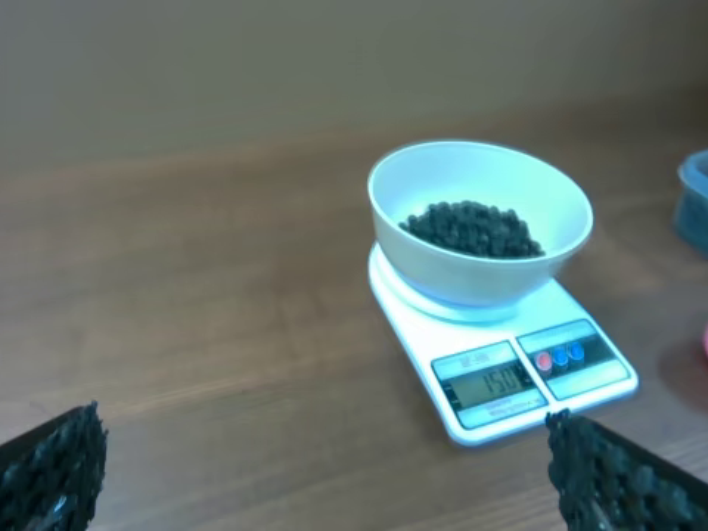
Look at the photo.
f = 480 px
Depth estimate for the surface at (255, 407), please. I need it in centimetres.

Looking through the camera, the surface at (255, 407) is about 33.5 centimeters away.

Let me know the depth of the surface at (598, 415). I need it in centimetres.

The camera sees the surface at (598, 415) at a depth of 34.6 centimeters.

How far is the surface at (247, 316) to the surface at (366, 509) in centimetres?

The straight-line distance between the surface at (247, 316) and the surface at (366, 509) is 18.1 centimeters.

